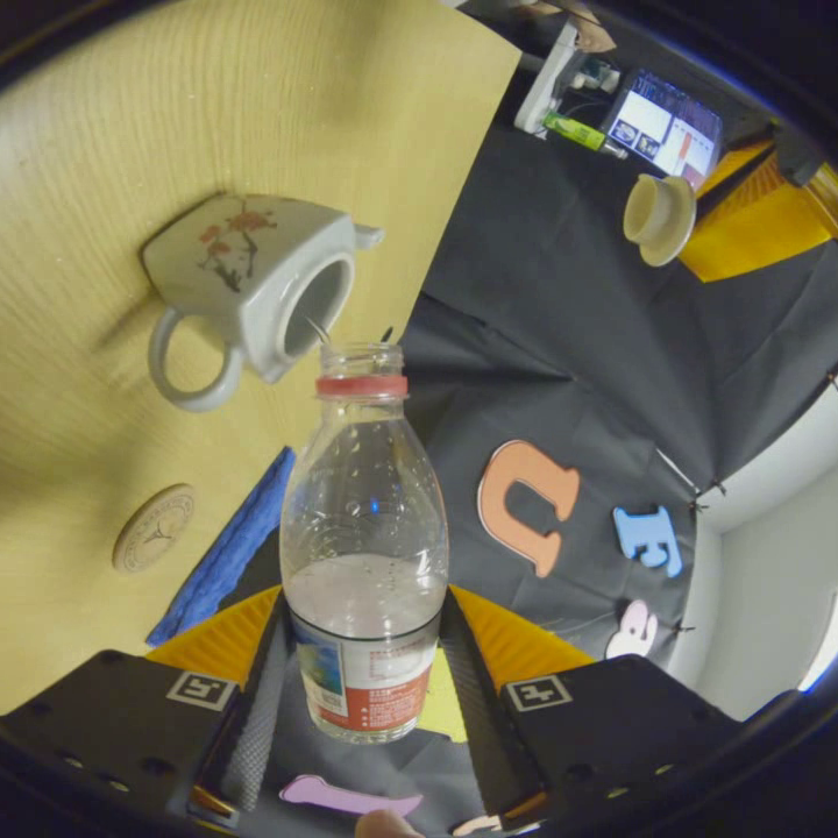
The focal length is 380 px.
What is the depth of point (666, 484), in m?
0.750
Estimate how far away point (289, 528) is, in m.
0.116
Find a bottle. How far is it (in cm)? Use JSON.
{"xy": [362, 539], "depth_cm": 10.8}
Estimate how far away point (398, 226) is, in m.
0.372
